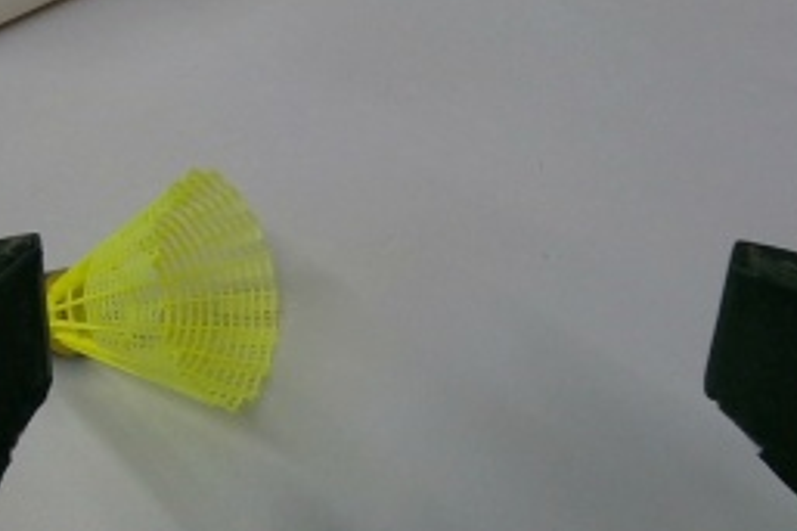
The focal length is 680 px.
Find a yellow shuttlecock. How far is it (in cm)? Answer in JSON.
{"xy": [144, 318], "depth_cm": 16.5}
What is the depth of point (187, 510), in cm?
17.2
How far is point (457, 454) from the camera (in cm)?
17.3
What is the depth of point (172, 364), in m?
0.165
